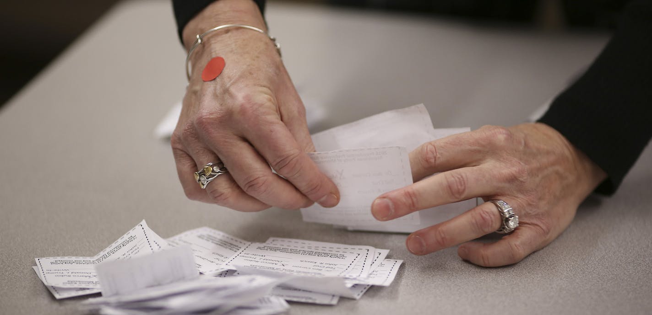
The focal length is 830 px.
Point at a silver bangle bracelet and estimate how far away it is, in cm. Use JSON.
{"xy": [218, 29], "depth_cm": 61.2}
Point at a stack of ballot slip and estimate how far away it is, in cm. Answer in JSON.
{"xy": [221, 275], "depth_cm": 52.1}
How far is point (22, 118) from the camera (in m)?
0.763
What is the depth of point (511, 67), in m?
0.835
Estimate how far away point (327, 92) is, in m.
0.799
